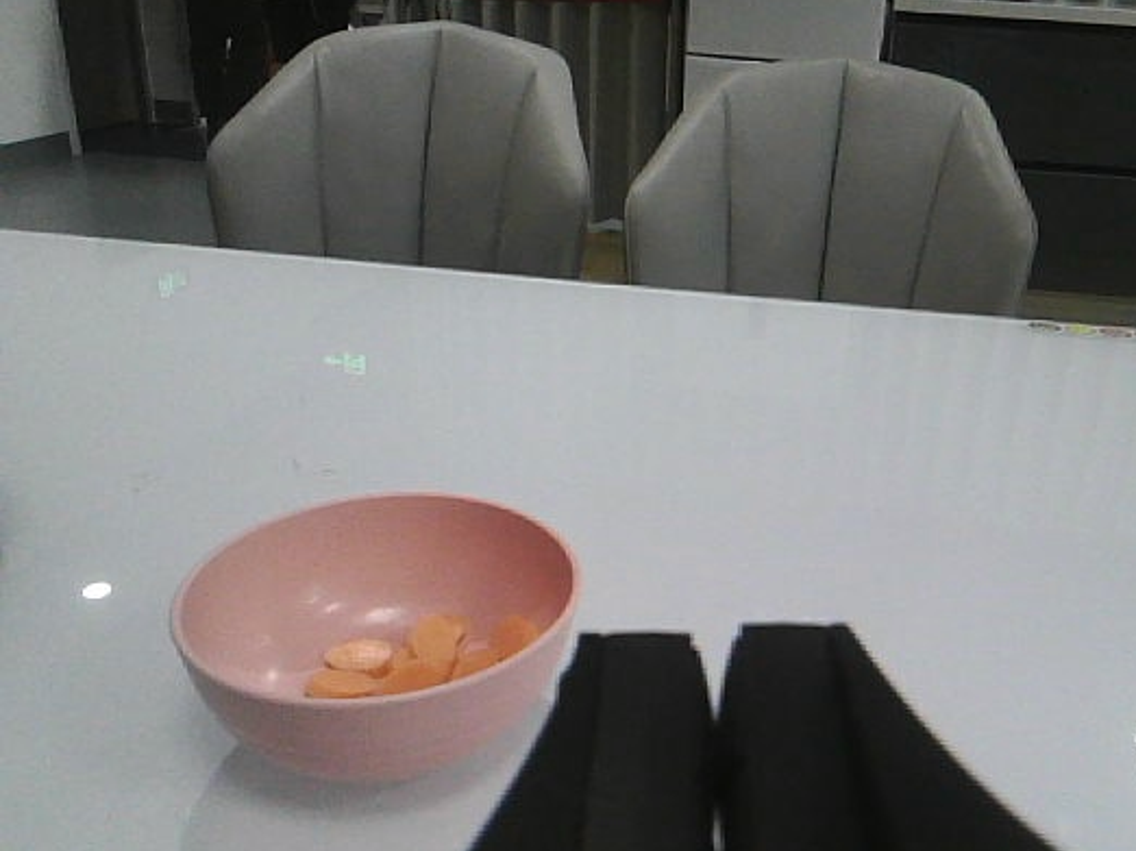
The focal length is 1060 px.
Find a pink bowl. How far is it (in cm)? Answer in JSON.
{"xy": [331, 573], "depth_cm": 41.5}
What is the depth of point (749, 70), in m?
1.333
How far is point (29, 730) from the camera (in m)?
0.384
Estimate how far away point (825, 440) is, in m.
0.645
